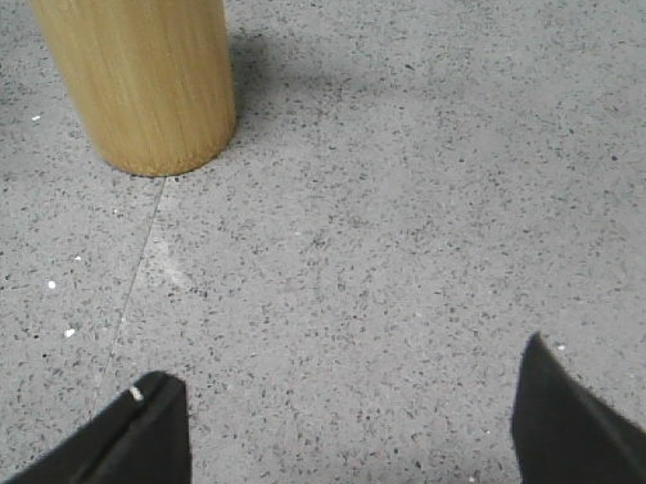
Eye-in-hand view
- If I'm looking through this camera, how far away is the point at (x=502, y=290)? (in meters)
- ~0.300 m.
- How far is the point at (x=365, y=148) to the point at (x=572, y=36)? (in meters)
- ~0.161 m.
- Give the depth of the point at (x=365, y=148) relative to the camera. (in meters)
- ~0.345 m.
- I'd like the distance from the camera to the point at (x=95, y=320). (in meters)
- ~0.290 m.
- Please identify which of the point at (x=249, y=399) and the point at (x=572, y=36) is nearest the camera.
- The point at (x=249, y=399).
